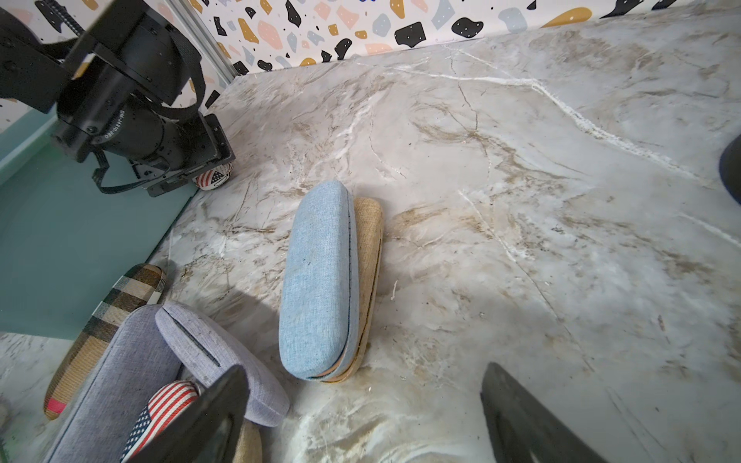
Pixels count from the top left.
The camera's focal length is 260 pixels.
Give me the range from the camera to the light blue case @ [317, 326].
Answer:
Approx. 17.1 centimetres
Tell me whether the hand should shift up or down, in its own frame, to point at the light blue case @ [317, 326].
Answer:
Down
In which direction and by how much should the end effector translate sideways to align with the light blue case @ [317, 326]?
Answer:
Left by 3.2 centimetres
